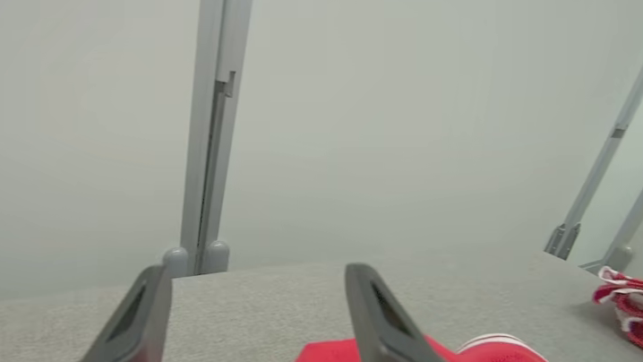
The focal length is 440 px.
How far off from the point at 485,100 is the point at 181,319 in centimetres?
74.3

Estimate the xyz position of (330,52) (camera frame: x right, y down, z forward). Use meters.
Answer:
(0.011, -0.183, 0.673)

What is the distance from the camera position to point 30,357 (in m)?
0.236

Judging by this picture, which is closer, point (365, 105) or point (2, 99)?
point (2, 99)

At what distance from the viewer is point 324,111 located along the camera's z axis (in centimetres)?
70.6

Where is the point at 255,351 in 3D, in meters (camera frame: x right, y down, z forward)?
(-0.043, 0.114, 0.280)

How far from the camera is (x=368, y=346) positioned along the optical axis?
8.5cm

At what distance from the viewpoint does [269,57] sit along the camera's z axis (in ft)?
2.056

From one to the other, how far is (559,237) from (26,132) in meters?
1.209

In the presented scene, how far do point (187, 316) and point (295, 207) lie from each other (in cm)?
45.0

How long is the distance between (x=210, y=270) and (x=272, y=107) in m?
0.278

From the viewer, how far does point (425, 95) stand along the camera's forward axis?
2.617 ft

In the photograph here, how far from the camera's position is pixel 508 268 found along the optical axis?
1.734 ft

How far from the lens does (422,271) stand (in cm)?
47.1

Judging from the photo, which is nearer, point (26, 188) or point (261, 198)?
point (26, 188)

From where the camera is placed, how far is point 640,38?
1038 mm

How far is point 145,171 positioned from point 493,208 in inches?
30.36

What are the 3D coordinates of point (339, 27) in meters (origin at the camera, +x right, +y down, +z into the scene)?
(0.024, -0.215, 0.667)

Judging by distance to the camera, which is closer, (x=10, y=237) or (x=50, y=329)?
(x=50, y=329)

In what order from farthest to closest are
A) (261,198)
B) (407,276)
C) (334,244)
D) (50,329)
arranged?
(334,244) → (261,198) → (407,276) → (50,329)

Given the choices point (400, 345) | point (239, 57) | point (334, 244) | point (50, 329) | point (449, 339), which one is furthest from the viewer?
point (334, 244)

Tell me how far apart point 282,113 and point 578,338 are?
0.461 meters

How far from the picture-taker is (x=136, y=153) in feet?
1.848
